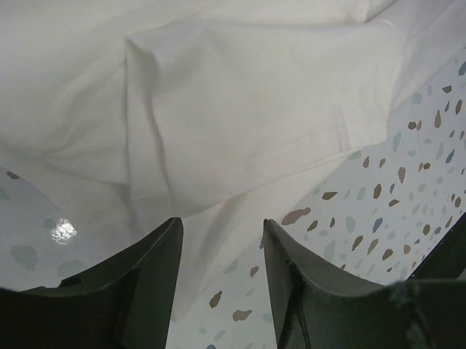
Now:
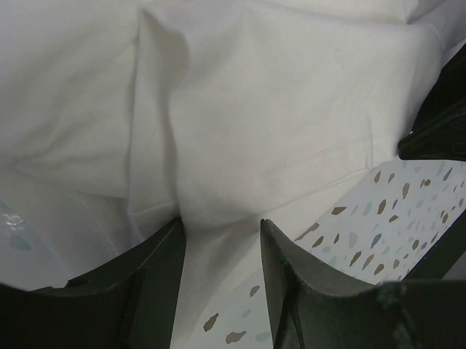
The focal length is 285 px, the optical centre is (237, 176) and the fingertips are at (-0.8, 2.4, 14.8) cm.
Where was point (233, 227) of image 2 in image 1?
[221, 206]
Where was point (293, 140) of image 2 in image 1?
[265, 132]
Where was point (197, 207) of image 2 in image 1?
[187, 189]
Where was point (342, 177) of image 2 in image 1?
[317, 160]
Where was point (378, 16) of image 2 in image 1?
[332, 19]
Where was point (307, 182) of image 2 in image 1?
[282, 166]
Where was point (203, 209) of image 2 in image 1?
[192, 190]
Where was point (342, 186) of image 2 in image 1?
[319, 169]
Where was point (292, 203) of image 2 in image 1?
[269, 184]
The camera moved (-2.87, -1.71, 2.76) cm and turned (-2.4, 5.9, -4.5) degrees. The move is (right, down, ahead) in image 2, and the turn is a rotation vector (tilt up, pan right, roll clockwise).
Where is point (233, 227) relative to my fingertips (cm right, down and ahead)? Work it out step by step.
Match in image 1: (221, 206)
Lens distortion: small
Corrected for the turn = (221, 206) rotated by (2.4, -5.9, 4.5) degrees = (190, 192)
Disparity in x = 190 - 233 = -43 px
Pixels from centre = 190 - 237 = -47 px
Depth = (focal length * move right - pixels from centre * move ahead) / disparity = (285 * (-2.87) - (-47) * 2.76) / (-43) = (-817.95 - (-129.72)) / (-43) = -688.23 / (-43) = 16.0 cm
Right of the camera = (x - centre x) * depth / focal length = (233 - 237) * 16.0 / 285 = -0.2 cm
Down from the camera = (y - centre y) * depth / focal length = (227 - 176) * 16.0 / 285 = 2.9 cm
From the fingertips = (right, down, depth) - fingertips = (-0.2, 2.9, 16.0) - (-0.8, 2.4, 14.8) = (0.6, 0.5, 1.2) cm
Between the fingers? maybe
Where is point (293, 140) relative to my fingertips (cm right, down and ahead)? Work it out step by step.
Match in image 1: (265, 132)
Lens distortion: small
Corrected for the turn = (265, 132) rotated by (2.4, -5.9, 4.5) degrees = (240, 121)
Disparity in x = 240 - 293 = -53 px
Pixels from centre = 240 - 237 = 3 px
Depth = (focal length * move right - pixels from centre * move ahead) / disparity = (285 * (-2.87) - 3 * 2.76) / (-53) = (-817.95 - 8.28) / (-53) = -826.23 / (-53) = 15.6 cm
Right of the camera = (x - centre x) * depth / focal length = (293 - 237) * 15.6 / 285 = 3.1 cm
Down from the camera = (y - centre y) * depth / focal length = (140 - 176) * 15.6 / 285 = -2.0 cm
From the fingertips = (right, down, depth) - fingertips = (3.1, -2.0, 15.6) - (-0.8, 2.4, 14.8) = (3.9, -4.4, 0.8) cm
Between the fingers? no
